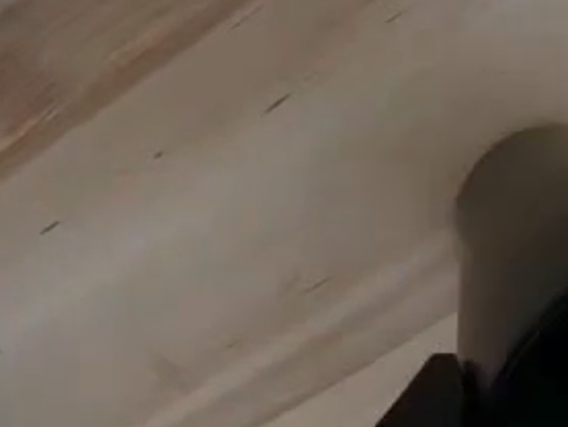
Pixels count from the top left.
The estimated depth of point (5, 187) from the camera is 21.5 cm.
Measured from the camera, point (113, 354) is 22.7 cm away.
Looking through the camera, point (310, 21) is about 19.1 cm away.
